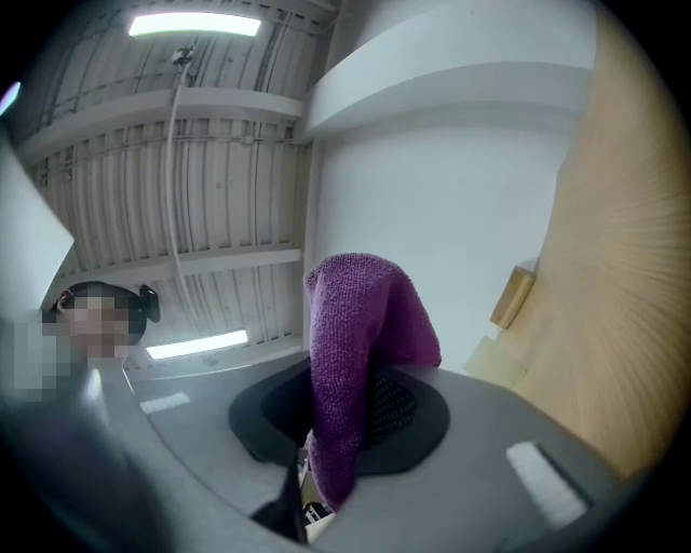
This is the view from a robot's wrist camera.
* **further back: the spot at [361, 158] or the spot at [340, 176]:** The spot at [340, 176]
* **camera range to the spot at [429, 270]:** 2.7 feet
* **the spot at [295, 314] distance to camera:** 7.9 feet
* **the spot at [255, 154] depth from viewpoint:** 4.5 feet
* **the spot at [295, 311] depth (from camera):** 7.8 feet
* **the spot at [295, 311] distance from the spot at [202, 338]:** 4.3 feet
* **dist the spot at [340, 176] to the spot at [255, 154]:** 3.2 feet
